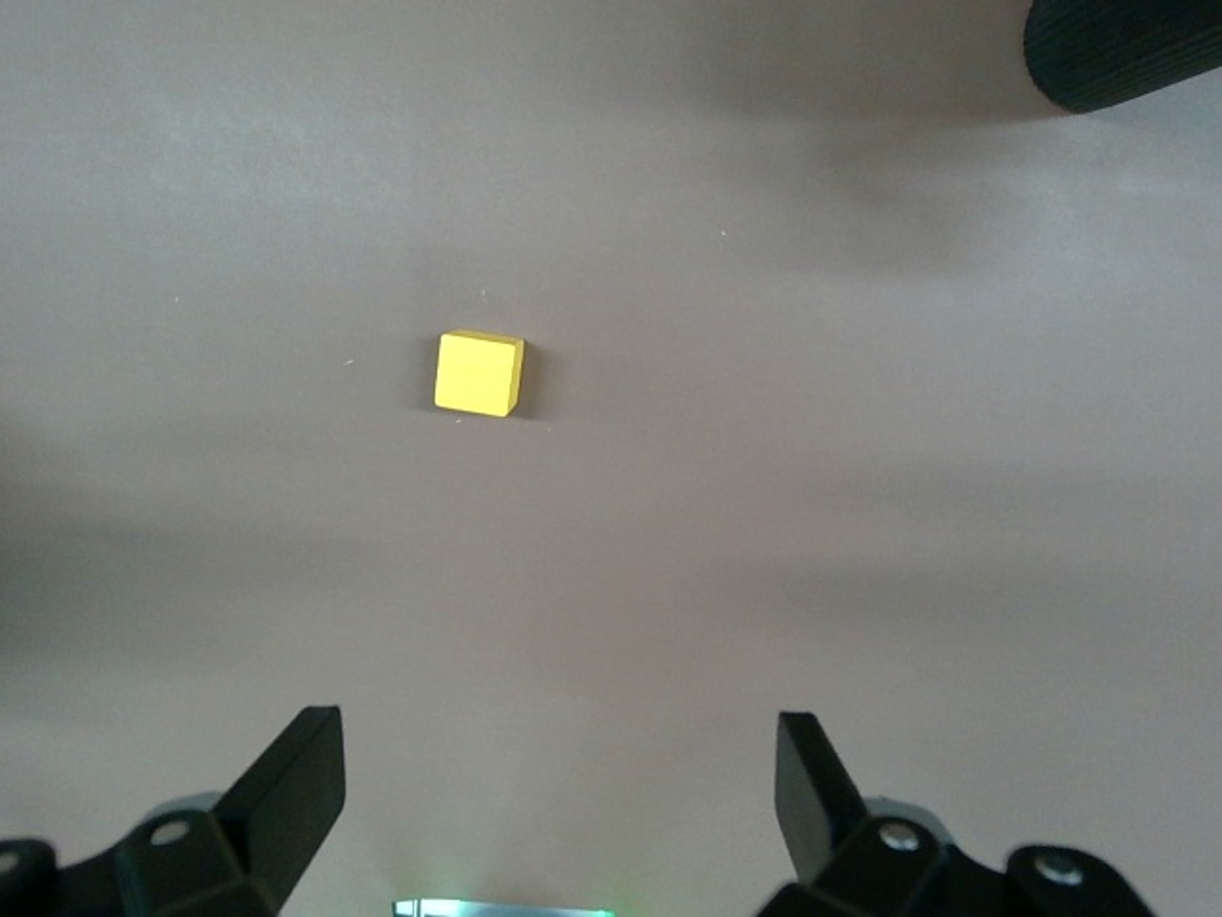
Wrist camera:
What's the depth of the yellow block in this frame?
It's roughly 0.490 meters from the lens.

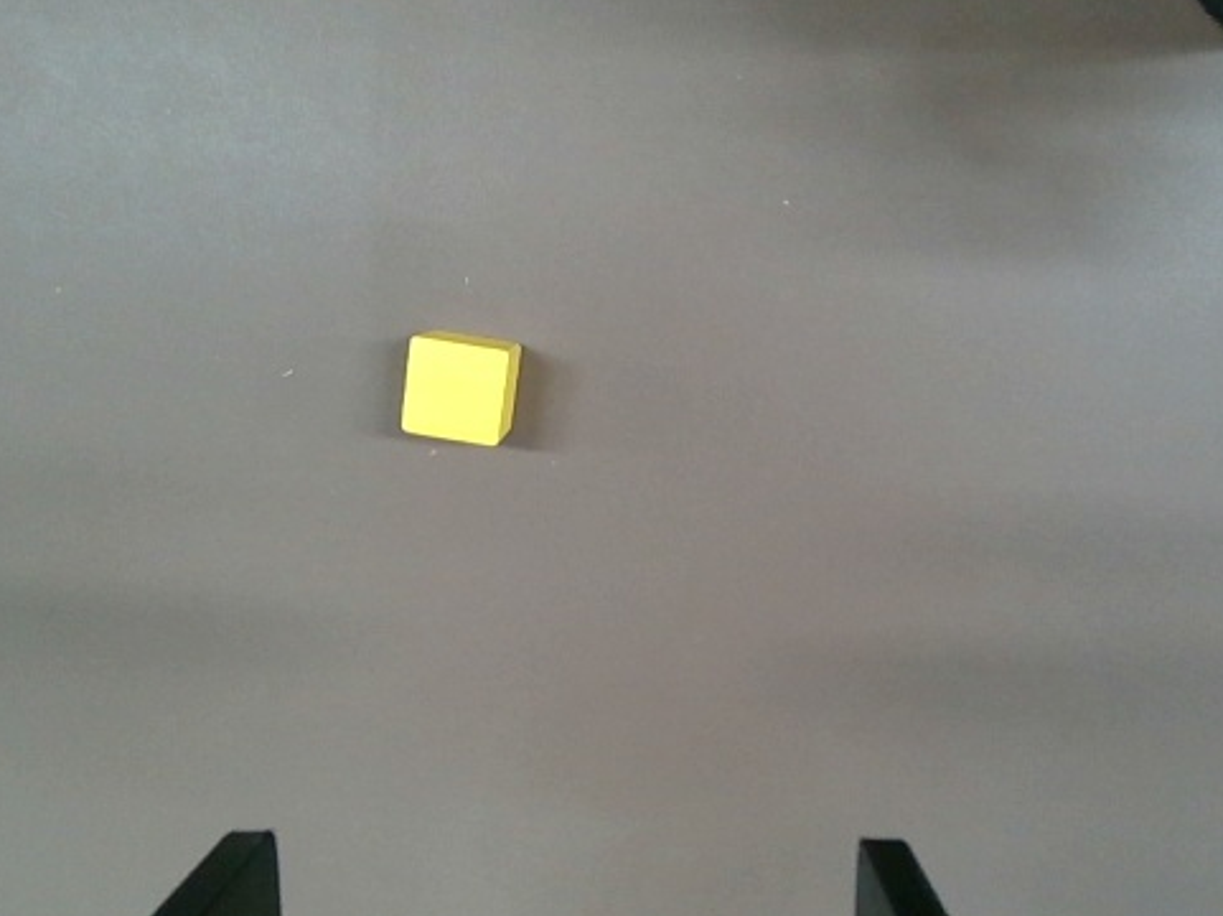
What's the depth of the yellow block in this frame?
It's roughly 0.490 meters from the lens.

